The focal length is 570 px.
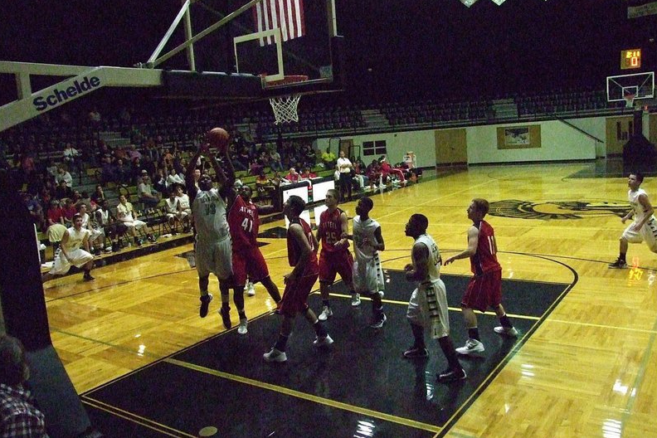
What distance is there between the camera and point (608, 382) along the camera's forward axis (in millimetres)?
4556

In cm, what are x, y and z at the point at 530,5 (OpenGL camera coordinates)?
(838, 886, -2356)

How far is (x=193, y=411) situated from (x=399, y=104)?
26620 mm

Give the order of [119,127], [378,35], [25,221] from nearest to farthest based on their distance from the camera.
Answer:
[25,221]
[119,127]
[378,35]

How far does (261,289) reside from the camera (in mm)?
8299

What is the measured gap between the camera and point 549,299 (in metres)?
6.77

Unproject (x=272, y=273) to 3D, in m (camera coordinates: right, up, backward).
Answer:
(-0.90, -0.88, -9.19)

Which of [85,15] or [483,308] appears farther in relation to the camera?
[85,15]

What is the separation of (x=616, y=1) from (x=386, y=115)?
452 inches

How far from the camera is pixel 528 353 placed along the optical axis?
524 cm

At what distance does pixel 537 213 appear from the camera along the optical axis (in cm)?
1283

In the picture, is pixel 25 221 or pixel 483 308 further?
pixel 483 308

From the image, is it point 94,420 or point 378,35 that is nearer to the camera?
point 94,420

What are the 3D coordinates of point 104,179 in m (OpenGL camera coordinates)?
(-5.92, 1.04, -15.08)

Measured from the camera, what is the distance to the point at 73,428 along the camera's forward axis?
4.12m

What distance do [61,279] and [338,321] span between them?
5.94m

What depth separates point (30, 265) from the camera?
13.4 feet

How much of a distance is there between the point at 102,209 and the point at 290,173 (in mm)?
6241

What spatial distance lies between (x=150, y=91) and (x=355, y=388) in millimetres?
3166

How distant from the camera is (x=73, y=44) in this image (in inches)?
612

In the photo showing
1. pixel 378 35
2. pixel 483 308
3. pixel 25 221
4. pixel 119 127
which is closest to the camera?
pixel 25 221

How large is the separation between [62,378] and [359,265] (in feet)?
10.4

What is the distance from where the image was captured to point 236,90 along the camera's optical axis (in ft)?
18.3
